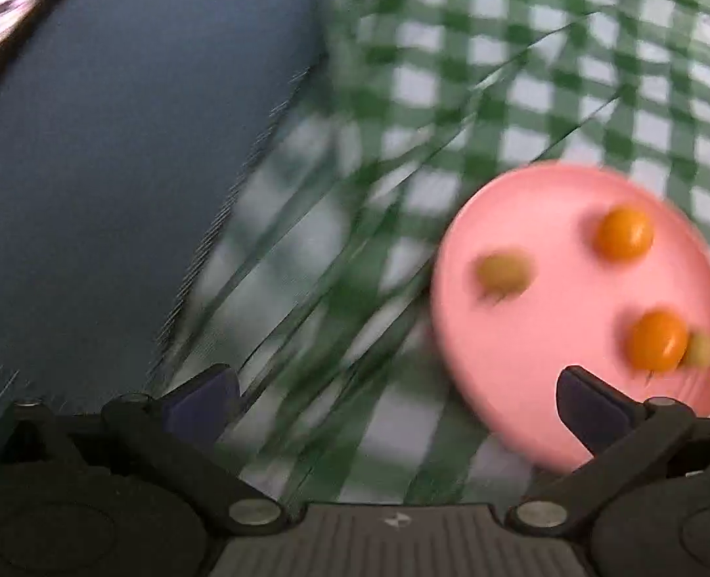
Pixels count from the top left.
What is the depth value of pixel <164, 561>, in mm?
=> 50 mm
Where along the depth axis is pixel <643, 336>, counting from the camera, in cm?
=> 24.4 cm
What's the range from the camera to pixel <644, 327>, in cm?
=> 24.5 cm
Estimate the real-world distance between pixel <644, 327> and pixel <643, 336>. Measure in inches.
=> 0.2 in
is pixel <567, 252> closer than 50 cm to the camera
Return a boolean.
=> True
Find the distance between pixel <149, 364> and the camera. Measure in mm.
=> 216 mm
